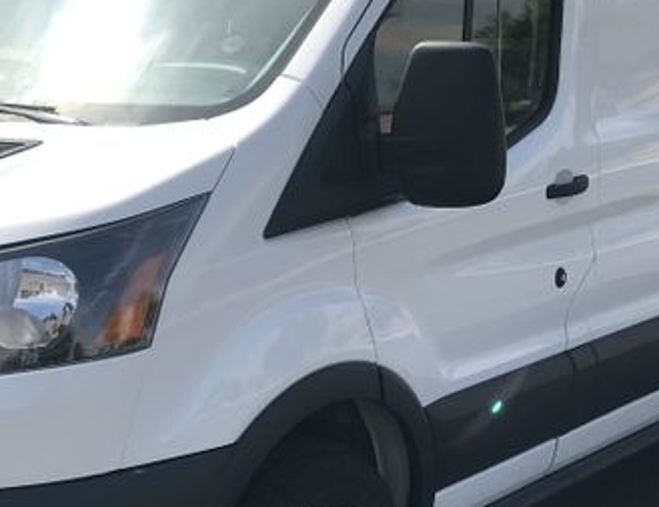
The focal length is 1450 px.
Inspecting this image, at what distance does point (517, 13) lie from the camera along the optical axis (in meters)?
3.90

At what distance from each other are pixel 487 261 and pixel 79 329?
1.37 metres

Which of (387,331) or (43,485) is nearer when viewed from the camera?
(43,485)

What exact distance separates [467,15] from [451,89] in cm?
65

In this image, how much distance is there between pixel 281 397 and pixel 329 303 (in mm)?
265

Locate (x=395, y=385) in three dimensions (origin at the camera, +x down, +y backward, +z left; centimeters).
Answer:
(31, -340, -15)

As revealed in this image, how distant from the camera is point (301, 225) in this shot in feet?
10.1

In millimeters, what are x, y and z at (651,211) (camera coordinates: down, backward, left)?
(-131, -4563, -993)

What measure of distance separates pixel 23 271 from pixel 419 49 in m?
0.98

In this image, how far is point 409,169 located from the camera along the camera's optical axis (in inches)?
125

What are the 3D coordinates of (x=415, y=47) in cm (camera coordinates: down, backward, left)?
(-45, -320, -19)

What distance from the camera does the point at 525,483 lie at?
4119 mm

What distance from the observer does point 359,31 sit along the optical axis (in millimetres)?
3215

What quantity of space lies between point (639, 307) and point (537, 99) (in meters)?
0.93

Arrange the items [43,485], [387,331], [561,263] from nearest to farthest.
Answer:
[43,485], [387,331], [561,263]

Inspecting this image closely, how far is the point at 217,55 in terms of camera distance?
320 cm

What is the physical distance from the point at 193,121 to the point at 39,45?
0.61 m

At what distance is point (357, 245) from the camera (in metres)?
3.25

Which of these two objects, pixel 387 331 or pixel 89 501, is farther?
pixel 387 331

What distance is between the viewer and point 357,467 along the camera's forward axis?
10.9ft

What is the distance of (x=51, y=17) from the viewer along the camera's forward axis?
3457 mm

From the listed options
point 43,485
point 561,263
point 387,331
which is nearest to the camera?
point 43,485
